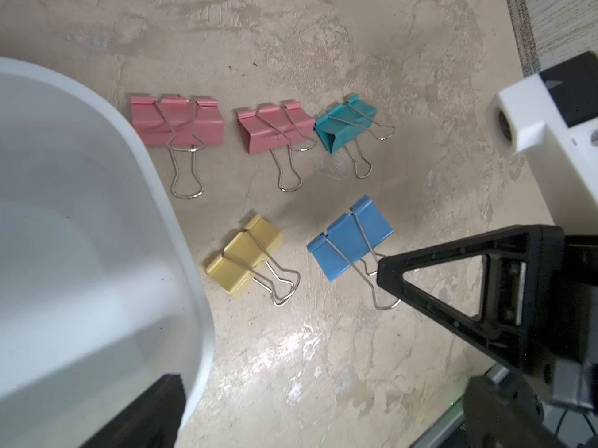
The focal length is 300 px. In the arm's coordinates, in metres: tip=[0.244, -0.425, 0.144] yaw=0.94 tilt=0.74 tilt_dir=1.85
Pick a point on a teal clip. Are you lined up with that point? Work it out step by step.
Teal clip: pixel (345, 127)
Where the gripper would land if it went straight down: (240, 315)
Error right in the picture ~ 0.074 m
Error up in the picture ~ 0.131 m
Picture right, in the arm's axes = (cos(yaw), sin(yaw)) = (cos(0.94), sin(0.94)) = (0.590, 0.808)
Picture up, in the arm's axes = (-sin(yaw), cos(yaw)) = (-0.808, 0.590)
Move = error right * picture right + error up * picture up = 0.074 * (0.590, 0.808) + 0.131 * (-0.808, 0.590) = (-0.062, 0.137) m
New position = tip + move = (0.244, -0.425) + (-0.062, 0.137) = (0.182, -0.288) m
Length of the move = sqrt((-0.062)**2 + 0.137**2) = 0.150 m
Lined up (within 0.02 m)? 0.150 >= 0.02, so no
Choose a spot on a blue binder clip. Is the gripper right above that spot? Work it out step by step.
Blue binder clip: pixel (349, 238)
Where the gripper would land if it went straight down: (240, 315)
Error right in the picture ~ 0.063 m
Error up in the picture ~ 0.049 m
Picture right, in the arm's axes = (cos(yaw), sin(yaw)) = (cos(0.94), sin(0.94)) = (0.590, 0.808)
Picture up, in the arm's axes = (-sin(yaw), cos(yaw)) = (-0.808, 0.590)
Move = error right * picture right + error up * picture up = 0.063 * (0.590, 0.808) + 0.049 * (-0.808, 0.590) = (-0.002, 0.080) m
New position = tip + move = (0.244, -0.425) + (-0.002, 0.080) = (0.242, -0.345) m
Length of the move = sqrt((-0.002)**2 + 0.080**2) = 0.080 m
Lined up (within 0.02 m)? 0.080 >= 0.02, so no
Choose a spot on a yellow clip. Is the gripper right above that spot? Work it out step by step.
Yellow clip: pixel (244, 253)
Where the gripper would land if it went straight down: (240, 315)
Error right in the picture ~ 0.000 m
Error up in the picture ~ 0.039 m
Picture right, in the arm's axes = (cos(yaw), sin(yaw)) = (cos(0.94), sin(0.94)) = (0.590, 0.808)
Picture up, in the arm's axes = (-sin(yaw), cos(yaw)) = (-0.808, 0.590)
Move = error right * picture right + error up * picture up = 0.000 * (0.590, 0.808) + 0.039 * (-0.808, 0.590) = (-0.032, 0.023) m
New position = tip + move = (0.244, -0.425) + (-0.032, 0.023) = (0.212, -0.402) m
Length of the move = sqrt((-0.032)**2 + 0.023**2) = 0.039 m
Lined up (within 0.02 m)? 0.039 >= 0.02, so no
